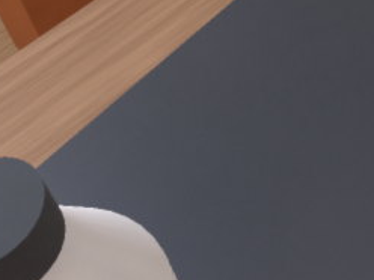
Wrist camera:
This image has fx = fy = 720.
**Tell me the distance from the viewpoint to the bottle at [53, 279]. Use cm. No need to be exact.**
16 centimetres

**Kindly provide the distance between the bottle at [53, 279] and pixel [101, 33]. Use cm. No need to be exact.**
29 centimetres

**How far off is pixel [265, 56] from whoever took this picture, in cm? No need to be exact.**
38 centimetres

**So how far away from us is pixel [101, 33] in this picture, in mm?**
430 millimetres

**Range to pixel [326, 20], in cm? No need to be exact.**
39 centimetres

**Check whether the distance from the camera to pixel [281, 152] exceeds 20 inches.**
No

